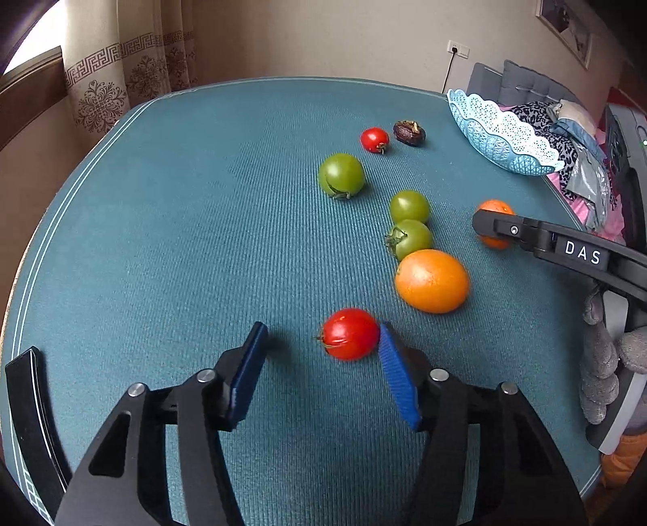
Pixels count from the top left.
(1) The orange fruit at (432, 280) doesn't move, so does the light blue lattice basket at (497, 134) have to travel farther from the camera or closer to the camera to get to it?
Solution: Closer
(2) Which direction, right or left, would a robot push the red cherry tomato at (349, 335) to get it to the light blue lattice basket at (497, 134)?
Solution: Right
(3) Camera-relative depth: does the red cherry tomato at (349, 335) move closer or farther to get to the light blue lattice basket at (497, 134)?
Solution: Farther
